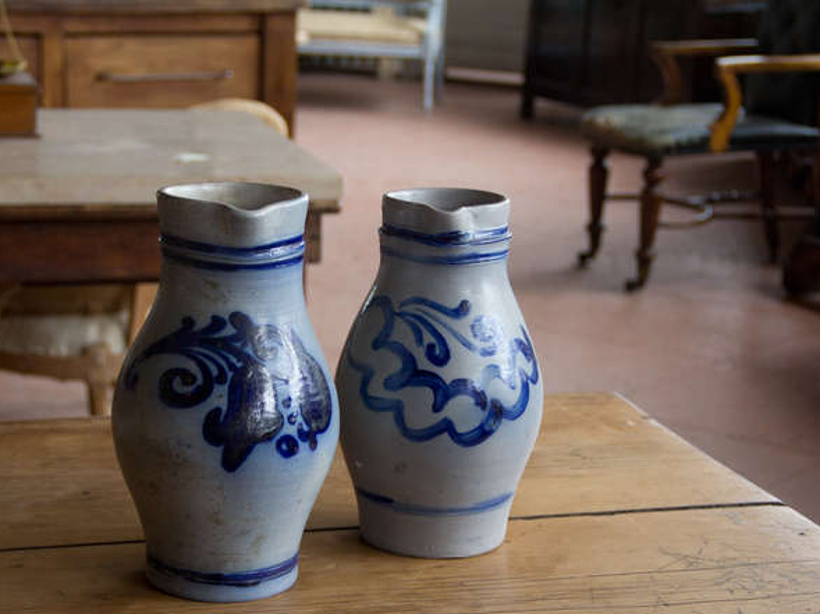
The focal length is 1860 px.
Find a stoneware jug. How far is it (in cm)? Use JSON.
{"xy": [226, 396], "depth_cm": 137.0}
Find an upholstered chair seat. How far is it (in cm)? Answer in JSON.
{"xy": [689, 128], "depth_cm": 361.4}
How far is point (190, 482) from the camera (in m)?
1.382
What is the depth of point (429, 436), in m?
1.436
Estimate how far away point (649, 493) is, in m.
1.589
